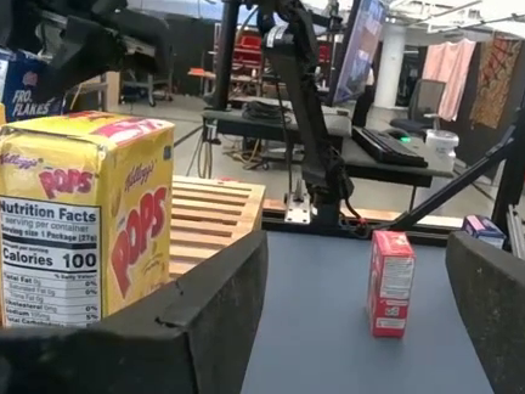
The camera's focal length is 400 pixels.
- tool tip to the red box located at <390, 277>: 15.2 inches
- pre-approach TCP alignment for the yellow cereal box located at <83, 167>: 3.6 inches to the left, 0.6 inches up
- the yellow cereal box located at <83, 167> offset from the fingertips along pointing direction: 1.1 inches
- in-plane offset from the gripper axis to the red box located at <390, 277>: 2.8 inches to the right, 8.6 inches down
